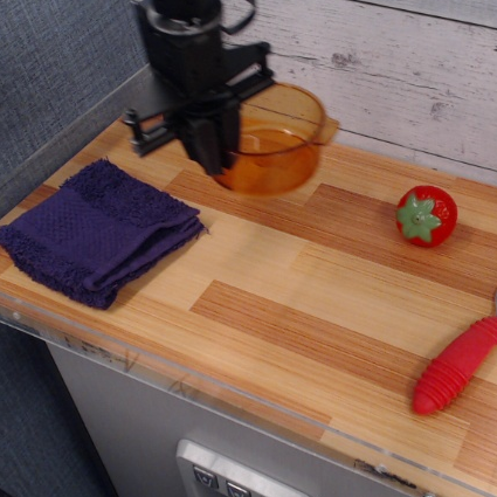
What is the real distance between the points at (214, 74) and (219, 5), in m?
0.039
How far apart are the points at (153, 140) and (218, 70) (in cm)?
5.6
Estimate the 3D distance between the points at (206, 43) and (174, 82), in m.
0.034
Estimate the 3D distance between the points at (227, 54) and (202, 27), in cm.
6.1
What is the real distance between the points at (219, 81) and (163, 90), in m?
0.033
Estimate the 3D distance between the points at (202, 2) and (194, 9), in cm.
0.6
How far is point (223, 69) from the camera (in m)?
0.415
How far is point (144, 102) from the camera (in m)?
0.411
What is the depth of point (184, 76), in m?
0.400
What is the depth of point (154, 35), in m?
0.400
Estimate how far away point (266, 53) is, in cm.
43.7
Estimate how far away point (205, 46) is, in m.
0.395
